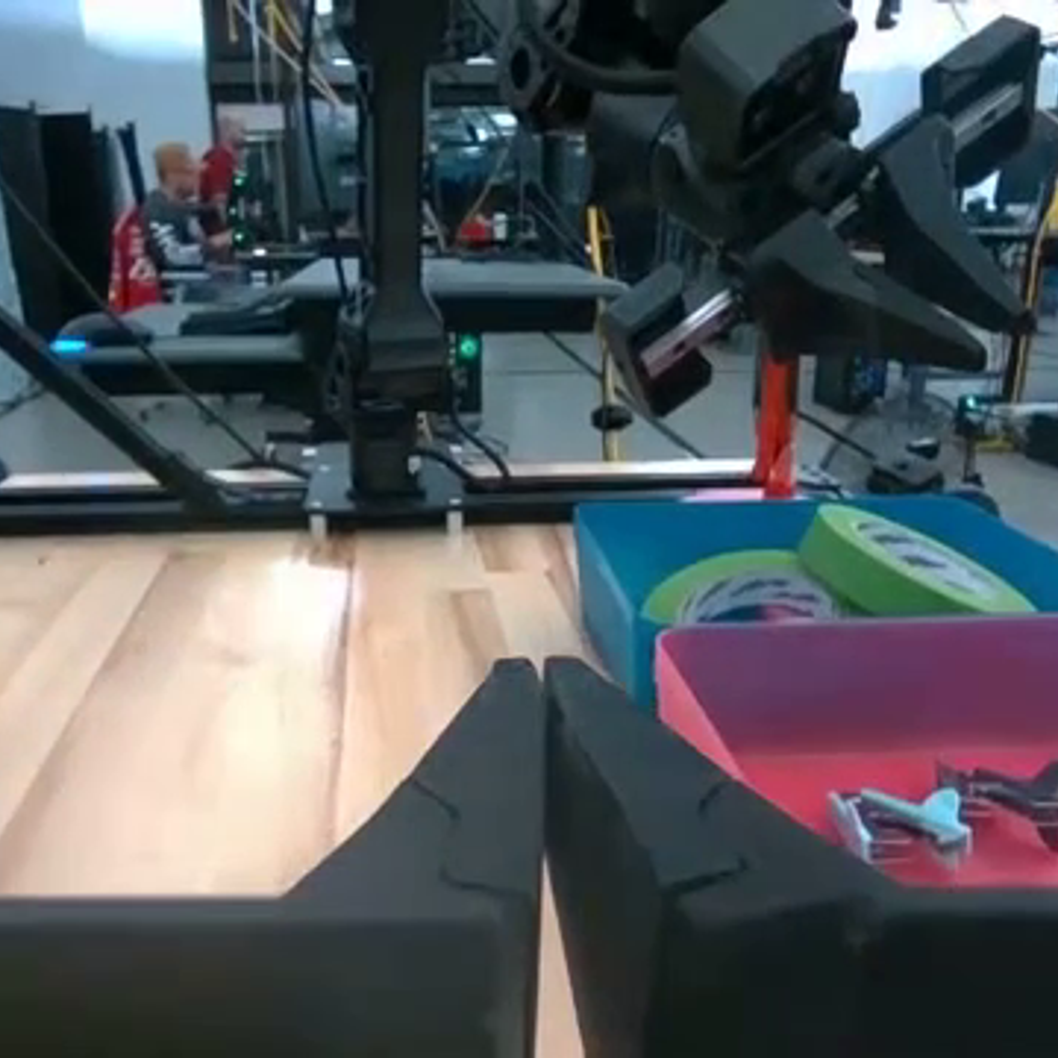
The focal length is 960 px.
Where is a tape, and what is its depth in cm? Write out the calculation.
Position in the image: (877, 559)
Edge pixels: (805, 534), (985, 614)
Span in pixels = √((985 - 805)² + (614 - 534)²) = 197 px
Real span ≈ 9.5 cm
Distance from the camera = focal length × real span / span in pixels = 960 × 9.5 / 197 = 46.3 cm
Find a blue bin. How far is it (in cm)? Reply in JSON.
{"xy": [642, 539], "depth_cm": 59.5}
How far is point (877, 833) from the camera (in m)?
0.372
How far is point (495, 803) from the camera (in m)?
0.070
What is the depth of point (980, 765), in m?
0.436
